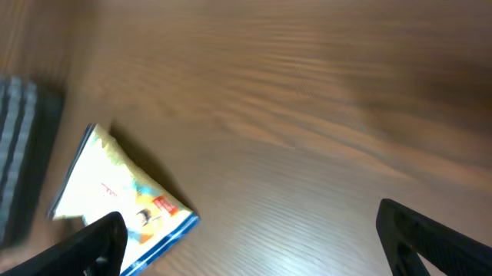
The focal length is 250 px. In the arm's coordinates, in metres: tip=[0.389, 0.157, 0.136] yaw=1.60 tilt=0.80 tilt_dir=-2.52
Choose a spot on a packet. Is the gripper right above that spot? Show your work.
Packet: at (108, 187)
Spot straight below the gripper: (326, 206)
Offset right in the picture: about -0.255 m
Offset up in the picture: about 0.015 m
Picture right, in the arm's axes = (cos(yaw), sin(yaw)) = (cos(1.60), sin(1.60)) = (-0.029, 1.000)
Picture up, in the arm's axes = (-sin(yaw), cos(yaw)) = (-1.000, -0.029)
Move = offset right * picture right + offset up * picture up = -0.255 * (-0.029, 1.000) + 0.015 * (-1.000, -0.029) = (-0.008, -0.255) m
Goal = tip + move = (0.389, 0.157) + (-0.008, -0.255) = (0.381, -0.098) m
Length of the move = sqrt((-0.008)^2 + (-0.255)^2) = 0.255 m
Lined up (within 0.02 m)? 0.255 >= 0.02, so no
